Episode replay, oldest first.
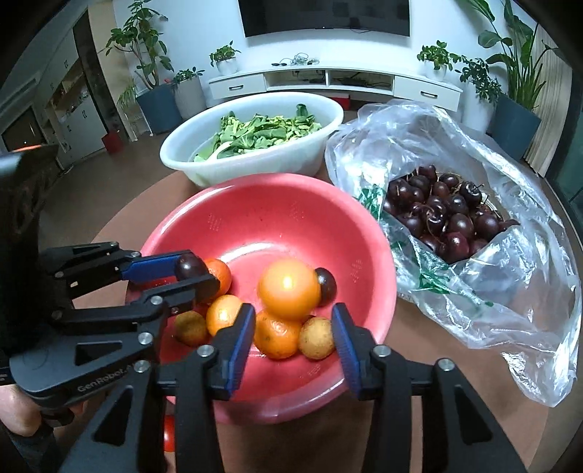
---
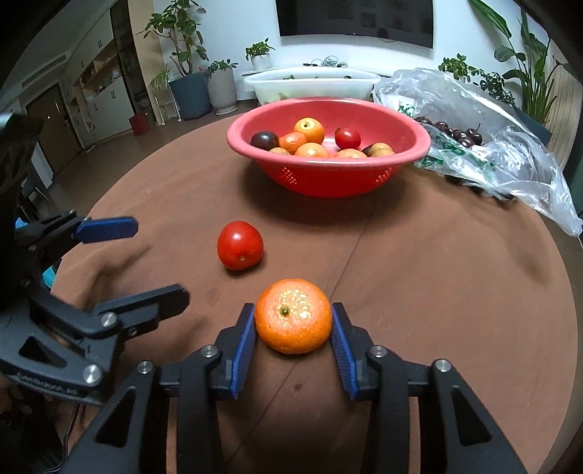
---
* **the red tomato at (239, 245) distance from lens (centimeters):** 14
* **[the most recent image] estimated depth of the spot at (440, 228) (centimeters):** 15
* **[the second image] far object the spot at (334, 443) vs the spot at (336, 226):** spot at (336, 226)
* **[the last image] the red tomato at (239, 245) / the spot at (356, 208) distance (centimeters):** 9
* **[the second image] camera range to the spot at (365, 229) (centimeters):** 16
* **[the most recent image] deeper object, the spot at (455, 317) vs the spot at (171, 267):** spot at (171, 267)
